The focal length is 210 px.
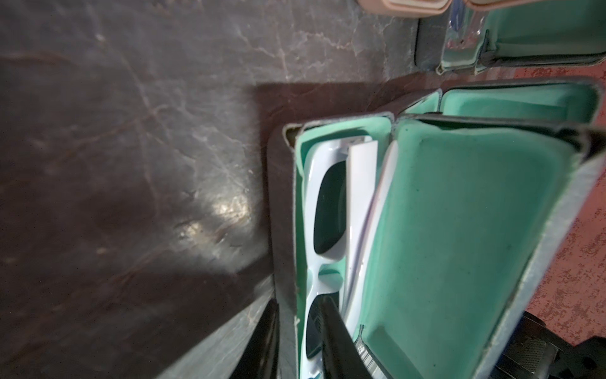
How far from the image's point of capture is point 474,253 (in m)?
0.086

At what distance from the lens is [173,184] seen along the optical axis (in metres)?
0.065

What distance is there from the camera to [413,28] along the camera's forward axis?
0.126 m

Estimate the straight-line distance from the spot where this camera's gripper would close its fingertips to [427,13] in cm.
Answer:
14.7

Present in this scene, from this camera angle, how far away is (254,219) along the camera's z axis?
0.291 feet

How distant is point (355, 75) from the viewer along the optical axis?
10.4 centimetres

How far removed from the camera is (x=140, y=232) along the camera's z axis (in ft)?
0.204

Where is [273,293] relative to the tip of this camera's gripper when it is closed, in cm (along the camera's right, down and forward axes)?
(-1.4, 0.0, 1.4)

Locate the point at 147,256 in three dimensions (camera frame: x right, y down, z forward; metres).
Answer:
(-0.047, 0.020, 0.066)

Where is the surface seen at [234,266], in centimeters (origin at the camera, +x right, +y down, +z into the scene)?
(-2.7, 3.0, 8.9)

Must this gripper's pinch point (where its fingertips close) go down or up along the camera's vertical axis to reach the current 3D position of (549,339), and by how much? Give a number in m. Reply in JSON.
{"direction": "down", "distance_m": 0.114}

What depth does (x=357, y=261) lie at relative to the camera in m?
0.097

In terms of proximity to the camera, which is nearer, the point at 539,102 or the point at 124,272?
the point at 124,272

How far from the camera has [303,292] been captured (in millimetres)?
90

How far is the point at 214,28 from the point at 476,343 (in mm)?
152

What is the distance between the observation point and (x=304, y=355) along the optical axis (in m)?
0.104

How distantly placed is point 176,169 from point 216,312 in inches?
2.32

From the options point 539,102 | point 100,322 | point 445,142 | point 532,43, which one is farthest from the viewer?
point 532,43

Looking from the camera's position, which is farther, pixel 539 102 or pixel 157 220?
pixel 539 102

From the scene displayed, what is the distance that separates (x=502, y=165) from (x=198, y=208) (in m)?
0.104

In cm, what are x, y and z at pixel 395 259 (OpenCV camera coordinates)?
(5.2, 3.7, 11.7)

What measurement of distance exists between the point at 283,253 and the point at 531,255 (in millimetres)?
86

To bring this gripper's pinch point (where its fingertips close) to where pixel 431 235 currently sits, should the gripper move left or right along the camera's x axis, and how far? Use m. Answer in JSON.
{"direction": "right", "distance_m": 0.061}

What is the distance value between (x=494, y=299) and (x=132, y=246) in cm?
13.1

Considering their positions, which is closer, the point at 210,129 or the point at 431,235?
the point at 210,129

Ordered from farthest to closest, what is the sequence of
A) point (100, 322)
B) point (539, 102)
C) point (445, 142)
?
point (539, 102)
point (445, 142)
point (100, 322)

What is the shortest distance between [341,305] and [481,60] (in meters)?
0.196
